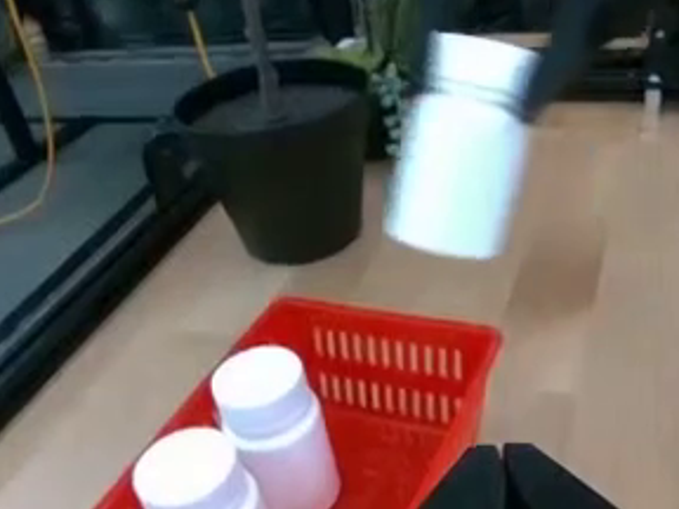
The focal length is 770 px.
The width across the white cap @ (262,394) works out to thirty-four millimetres.
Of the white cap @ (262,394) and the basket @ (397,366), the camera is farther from the basket.
